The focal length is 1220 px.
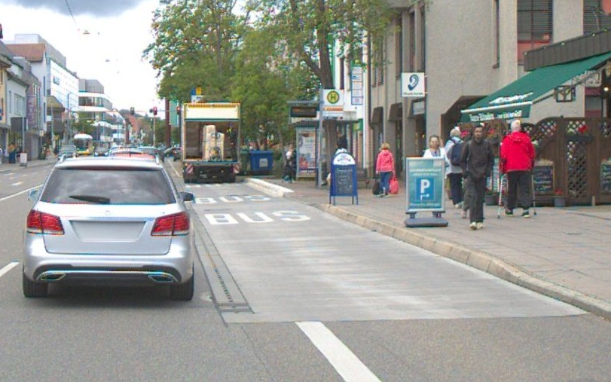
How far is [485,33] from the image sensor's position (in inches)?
1725

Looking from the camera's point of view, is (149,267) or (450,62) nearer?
(149,267)

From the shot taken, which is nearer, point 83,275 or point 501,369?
point 501,369

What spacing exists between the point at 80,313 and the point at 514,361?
14.2 feet

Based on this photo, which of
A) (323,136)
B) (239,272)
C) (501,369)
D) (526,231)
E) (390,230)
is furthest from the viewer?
(323,136)

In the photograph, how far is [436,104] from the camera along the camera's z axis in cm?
4365

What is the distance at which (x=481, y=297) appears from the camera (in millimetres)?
13070

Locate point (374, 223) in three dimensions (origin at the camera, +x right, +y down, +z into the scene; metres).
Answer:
(1.31, 0.59, 23.83)

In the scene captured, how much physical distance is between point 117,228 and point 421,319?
300 cm

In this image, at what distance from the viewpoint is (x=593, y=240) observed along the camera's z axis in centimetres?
1792

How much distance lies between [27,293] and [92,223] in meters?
1.32

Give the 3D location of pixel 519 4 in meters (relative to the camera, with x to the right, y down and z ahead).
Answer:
(7.29, -6.14, 42.93)

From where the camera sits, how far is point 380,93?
53148mm

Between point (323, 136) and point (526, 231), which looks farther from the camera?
point (323, 136)

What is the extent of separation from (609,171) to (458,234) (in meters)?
9.32

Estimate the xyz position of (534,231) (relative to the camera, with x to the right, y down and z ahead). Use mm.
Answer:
(3564, 601, 19732)

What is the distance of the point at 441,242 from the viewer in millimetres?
18282

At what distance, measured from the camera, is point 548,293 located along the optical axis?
13293 millimetres

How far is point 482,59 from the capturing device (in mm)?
43841

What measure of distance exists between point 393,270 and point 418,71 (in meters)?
28.4

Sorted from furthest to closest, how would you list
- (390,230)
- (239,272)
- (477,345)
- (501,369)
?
(390,230) → (239,272) → (477,345) → (501,369)

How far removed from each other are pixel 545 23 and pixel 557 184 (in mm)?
16414

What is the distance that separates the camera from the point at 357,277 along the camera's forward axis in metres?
15.2
